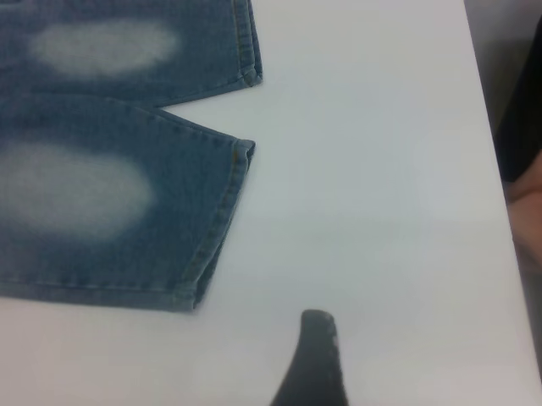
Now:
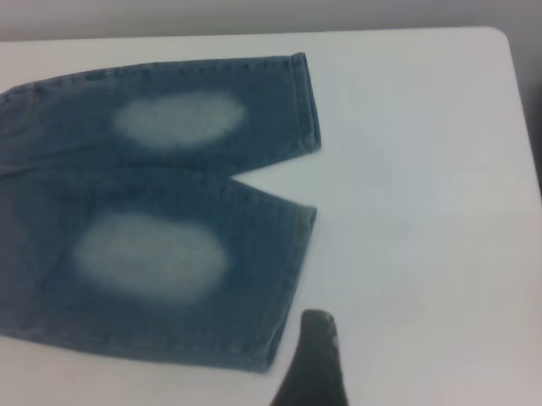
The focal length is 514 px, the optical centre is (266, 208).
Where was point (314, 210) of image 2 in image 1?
[252, 144]
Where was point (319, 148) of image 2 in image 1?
[260, 82]
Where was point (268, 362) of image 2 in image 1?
[195, 300]
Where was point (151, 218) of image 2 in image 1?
[65, 149]
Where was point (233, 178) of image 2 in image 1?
[162, 109]
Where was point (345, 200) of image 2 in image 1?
[287, 133]
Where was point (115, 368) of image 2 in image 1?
[14, 310]
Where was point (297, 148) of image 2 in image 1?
[236, 80]
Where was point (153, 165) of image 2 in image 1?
[71, 93]
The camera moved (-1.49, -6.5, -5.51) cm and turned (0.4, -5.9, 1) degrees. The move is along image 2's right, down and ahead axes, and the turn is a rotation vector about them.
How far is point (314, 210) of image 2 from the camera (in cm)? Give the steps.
Same point in image 1: (252, 144)
Lens distortion: small
Without the rotation = (252, 144) rotated by (-0.4, 5.9, -1) degrees = (304, 147)
Disparity in y = 147 - 210 = -63 px
Pixels from centre = 147 - 208 = -61 px
Depth = (focal length * move down - pixels from centre * move ahead) / disparity = (514 * (-6.5) - (-61) * (-5.51)) / (-63) = (-3341 - 336.11) / (-63) = -3677.11 / (-63) = 58.4 cm
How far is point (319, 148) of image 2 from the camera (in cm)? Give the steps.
Same point in image 1: (260, 82)
Lens distortion: small
Without the rotation = (260, 82) rotated by (-0.4, 5.9, -1) degrees = (311, 85)
Disparity in y = 85 - 148 = -63 px
Pixels from centre = 85 - 208 = -123 px
Depth = (focal length * move down - pixels from centre * move ahead) / disparity = (514 * (-6.5) - (-123) * (-5.51)) / (-63) = (-3341 - 677.73) / (-63) = -4018.73 / (-63) = 63.8 cm
